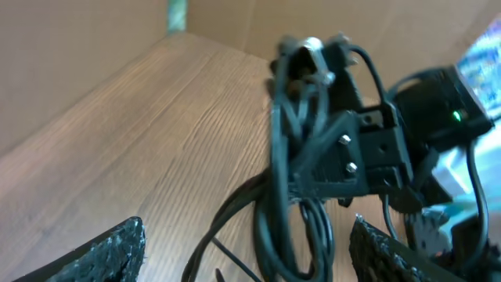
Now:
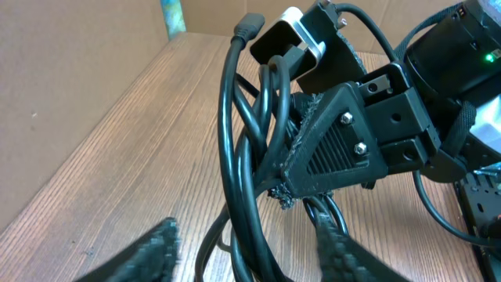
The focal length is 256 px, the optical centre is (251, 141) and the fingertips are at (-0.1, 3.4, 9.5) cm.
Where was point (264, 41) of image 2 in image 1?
[293, 61]
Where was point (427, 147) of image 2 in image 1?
[402, 177]
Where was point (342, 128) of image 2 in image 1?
[339, 148]
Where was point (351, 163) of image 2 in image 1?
[342, 178]
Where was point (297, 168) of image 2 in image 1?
[305, 172]
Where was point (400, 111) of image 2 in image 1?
[387, 143]
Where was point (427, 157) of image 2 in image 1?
[402, 185]
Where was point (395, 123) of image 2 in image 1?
[382, 152]
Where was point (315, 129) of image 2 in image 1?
[321, 143]
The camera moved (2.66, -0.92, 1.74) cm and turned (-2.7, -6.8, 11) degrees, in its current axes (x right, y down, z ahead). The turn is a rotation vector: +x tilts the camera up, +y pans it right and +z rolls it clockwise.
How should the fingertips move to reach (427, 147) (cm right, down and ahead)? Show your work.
Match in image 1: (402, 177)
Lens distortion: small
With the camera's turn undone = (402, 177) rotated by (2.7, 6.8, -11) degrees = (449, 132)
Parallax in x = 449 − 427 = 22 px
Pixels from centre = 449 − 251 = 198 px
Depth = (focal length × move right − pixels from centre × move ahead) / parallax = (256 × 2.66 − 198 × 1.74) / 22 = (680.96 − 344.52) / 22 = 336.44 / 22 = 15.3 cm
Right of the camera ≈ 10.7 cm
Down from the camera ≈ 0.4 cm
Offset = (right, down, depth) − fingertips = (10.7, 0.4, 15.3) − (-0.1, 3.4, 9.5) = (10.8, -3.0, 5.8) cm
If I closed now, would that point be between the fingertips? no
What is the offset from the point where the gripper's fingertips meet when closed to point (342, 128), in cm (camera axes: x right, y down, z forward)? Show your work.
Match in image 1: (339, 148)
Lens distortion: small
With the camera's turn undone = (339, 148) rotated by (2.7, 6.8, -11) degrees = (373, 115)
Parallax in x = 373 − 342 = 31 px
Pixels from centre = 373 − 251 = 122 px
Depth = (focal length × move right − pixels from centre × move ahead) / parallax = (256 × 2.66 − 122 × 1.74) / 31 = (680.96 − 212.28) / 31 = 468.68 / 31 = 15.1 cm
Right of the camera = (x − centre x) × depth / focal length = (342 − 251) × 15.1 / 256 = 5.4 cm
Down from the camera = (y − centre y) × depth / focal length = (128 − 141) × 15.1 / 256 = -0.8 cm
Offset = (right, down, depth) − fingertips = (5.4, -0.8, 15.1) − (-0.1, 3.4, 9.5) = (5.5, -4.2, 5.6) cm
If I closed now, would that point be between the fingertips? no
